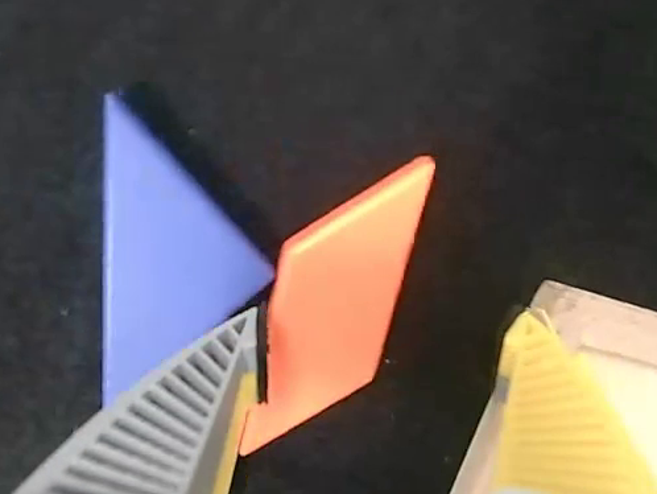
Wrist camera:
pixel [8, 127] range from camera: 109 millimeters.
pixel [483, 140] observed depth: 121 millimeters.
direct distance pixel [377, 79]–pixel [8, 127]: 70 millimeters.
point-to-point distance pixel [443, 292]–pixel [61, 407]: 84 millimeters.
depth of pixel [40, 64]: 107 millimeters.
